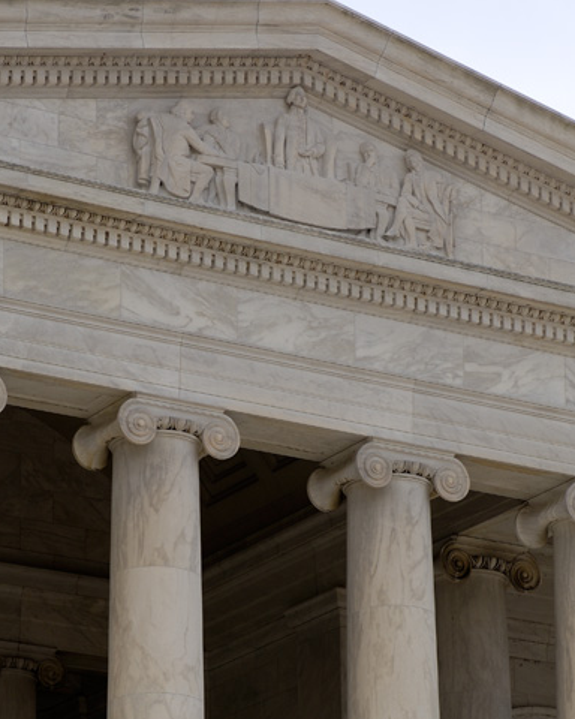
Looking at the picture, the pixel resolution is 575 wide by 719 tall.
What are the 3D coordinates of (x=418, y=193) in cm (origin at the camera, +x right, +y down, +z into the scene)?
(252, -318, 4561)

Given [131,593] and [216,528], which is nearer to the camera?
[131,593]

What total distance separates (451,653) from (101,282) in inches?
523

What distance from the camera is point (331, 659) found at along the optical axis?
52577 mm

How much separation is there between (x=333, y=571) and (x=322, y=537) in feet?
2.68

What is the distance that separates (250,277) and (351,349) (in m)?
2.41

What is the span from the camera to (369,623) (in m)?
42.9

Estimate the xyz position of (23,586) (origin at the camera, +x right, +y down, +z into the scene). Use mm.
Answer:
(-6118, 5252, 54643)

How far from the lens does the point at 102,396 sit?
1633 inches

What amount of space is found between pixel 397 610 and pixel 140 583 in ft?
16.7

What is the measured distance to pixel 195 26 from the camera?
142ft

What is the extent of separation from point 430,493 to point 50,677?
1343 cm

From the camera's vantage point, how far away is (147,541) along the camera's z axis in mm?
40812

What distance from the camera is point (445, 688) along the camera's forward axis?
164 feet

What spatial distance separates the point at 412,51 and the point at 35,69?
7.81 metres

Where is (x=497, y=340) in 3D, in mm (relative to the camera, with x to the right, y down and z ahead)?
(4073, -362, 45885)

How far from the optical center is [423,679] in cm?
4264

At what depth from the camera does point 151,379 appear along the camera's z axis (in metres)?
41.6

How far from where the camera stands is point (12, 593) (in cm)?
5436

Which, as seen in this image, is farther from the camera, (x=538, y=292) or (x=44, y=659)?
(x=44, y=659)

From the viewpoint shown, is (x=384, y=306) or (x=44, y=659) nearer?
(x=384, y=306)
